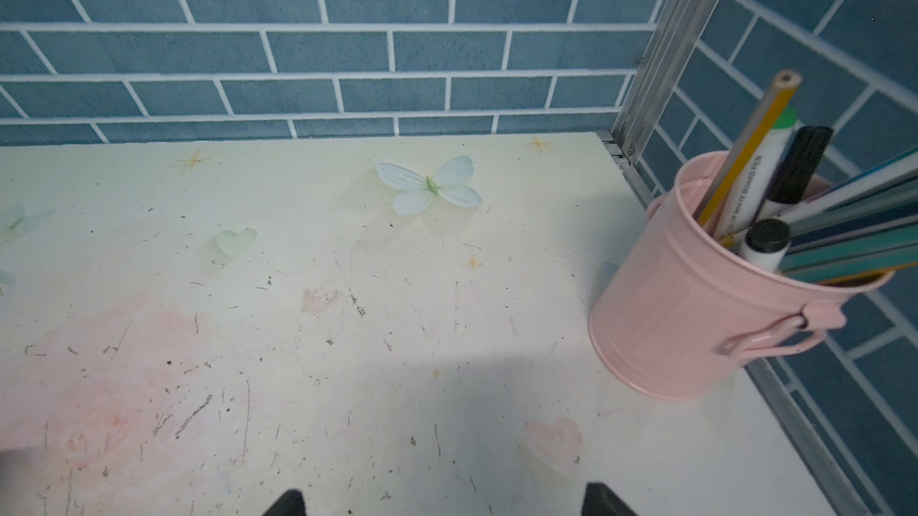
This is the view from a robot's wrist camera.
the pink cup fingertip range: 16.3 cm
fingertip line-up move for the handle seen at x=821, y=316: Right by 15.9 cm, then up by 2.1 cm
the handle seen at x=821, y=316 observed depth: 14.2 cm
